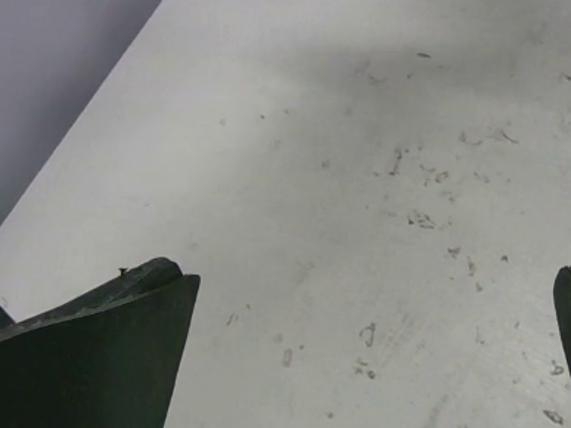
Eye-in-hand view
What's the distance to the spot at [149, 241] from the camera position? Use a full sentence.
Along the camera's viewing axis, the spot at [149, 241] is 22.2 in out.

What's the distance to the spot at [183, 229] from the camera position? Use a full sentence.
Along the camera's viewing axis, the spot at [183, 229] is 21.4 in out.

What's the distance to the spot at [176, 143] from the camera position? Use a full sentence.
Along the camera's viewing axis, the spot at [176, 143] is 23.8 in out.

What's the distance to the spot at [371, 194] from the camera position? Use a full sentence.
Along the camera's viewing axis, the spot at [371, 194] is 17.3 in out.

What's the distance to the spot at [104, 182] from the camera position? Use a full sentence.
Along the camera's viewing axis, the spot at [104, 182] is 25.4 in out.

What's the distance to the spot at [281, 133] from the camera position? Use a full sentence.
Along the camera's viewing axis, the spot at [281, 133] is 20.7 in out.

